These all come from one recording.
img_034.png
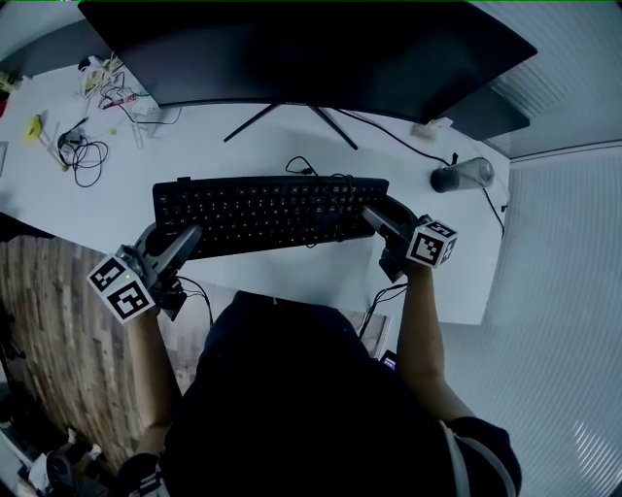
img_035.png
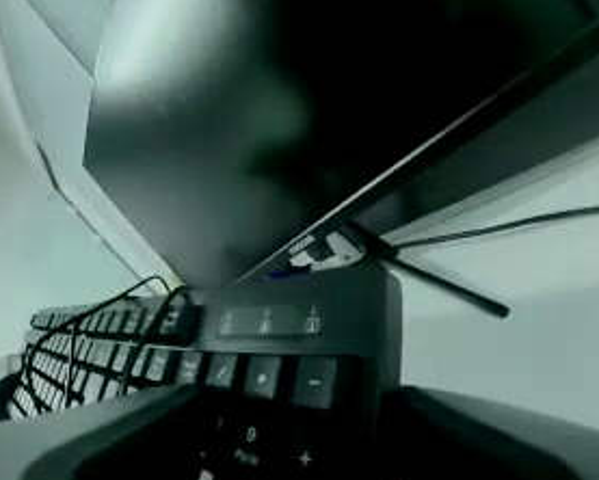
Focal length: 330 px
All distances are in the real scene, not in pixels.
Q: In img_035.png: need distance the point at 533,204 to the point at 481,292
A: 101 mm
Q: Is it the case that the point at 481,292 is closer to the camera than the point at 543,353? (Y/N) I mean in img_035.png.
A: N
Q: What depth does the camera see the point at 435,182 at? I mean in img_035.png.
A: 363 mm
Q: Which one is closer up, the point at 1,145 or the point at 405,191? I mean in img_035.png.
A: The point at 405,191
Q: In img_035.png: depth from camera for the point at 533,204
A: 262 mm
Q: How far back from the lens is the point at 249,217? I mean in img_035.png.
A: 369 mm
